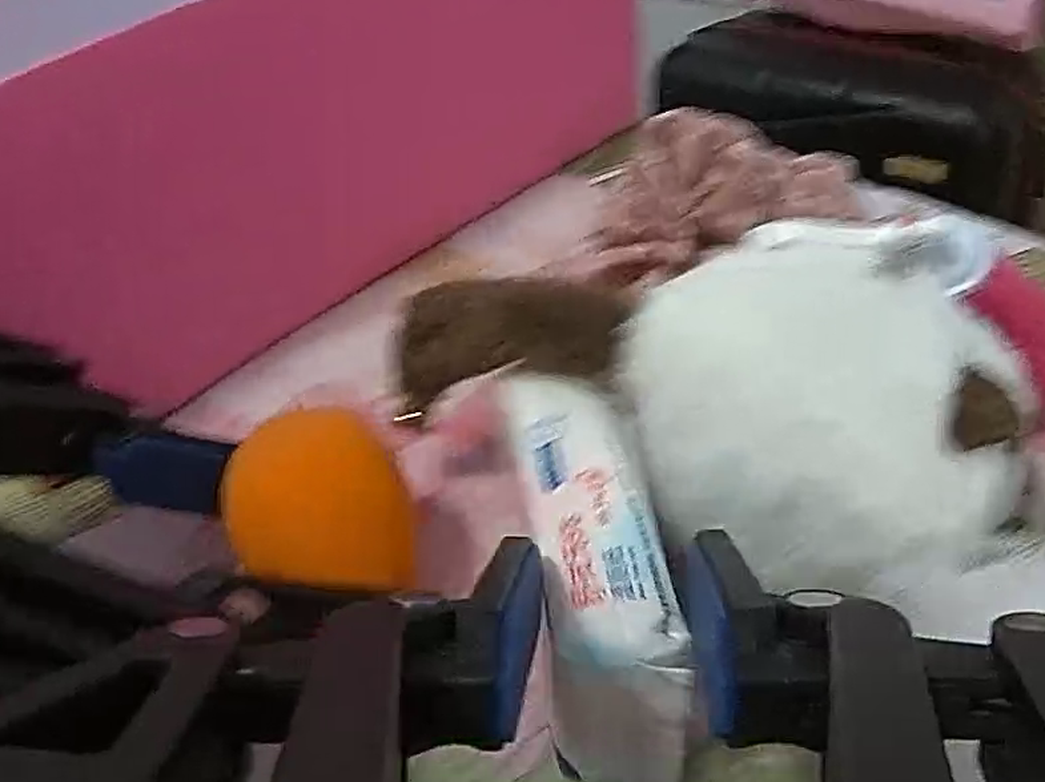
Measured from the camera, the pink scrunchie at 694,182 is 27.4 cm away.
